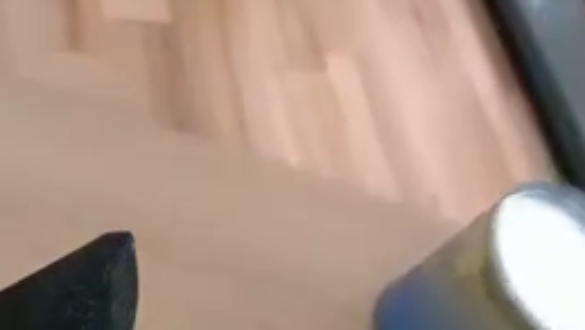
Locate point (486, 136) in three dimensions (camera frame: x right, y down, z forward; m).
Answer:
(0.132, -0.020, 0.494)

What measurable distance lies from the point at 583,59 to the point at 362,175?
1.730m

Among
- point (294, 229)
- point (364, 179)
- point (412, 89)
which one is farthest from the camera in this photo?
point (412, 89)

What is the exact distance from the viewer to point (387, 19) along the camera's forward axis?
0.516 metres

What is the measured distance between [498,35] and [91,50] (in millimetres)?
307

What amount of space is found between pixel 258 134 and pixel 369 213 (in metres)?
0.088

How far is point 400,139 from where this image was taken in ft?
1.522

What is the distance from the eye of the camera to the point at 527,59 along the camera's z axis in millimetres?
527

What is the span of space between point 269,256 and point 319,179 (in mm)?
53

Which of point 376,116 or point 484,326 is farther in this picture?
point 376,116

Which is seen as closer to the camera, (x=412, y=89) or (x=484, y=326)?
(x=484, y=326)

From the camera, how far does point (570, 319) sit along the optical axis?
0.844 feet

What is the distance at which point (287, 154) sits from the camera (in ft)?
1.396

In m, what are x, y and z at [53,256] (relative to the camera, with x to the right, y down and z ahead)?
(-0.097, 0.037, 0.303)

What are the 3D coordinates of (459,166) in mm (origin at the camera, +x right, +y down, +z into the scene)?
(108, 0, 470)

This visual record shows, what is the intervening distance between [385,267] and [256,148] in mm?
107

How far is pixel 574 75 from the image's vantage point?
6.297 ft

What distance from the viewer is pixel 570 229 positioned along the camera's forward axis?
0.920 ft

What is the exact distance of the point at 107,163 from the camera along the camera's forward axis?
1.089 feet

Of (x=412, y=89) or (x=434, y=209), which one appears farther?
(x=412, y=89)

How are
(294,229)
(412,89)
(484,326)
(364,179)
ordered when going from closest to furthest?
(484,326) < (294,229) < (364,179) < (412,89)

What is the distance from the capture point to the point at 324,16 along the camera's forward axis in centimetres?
49.2

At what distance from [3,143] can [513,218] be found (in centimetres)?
21.4
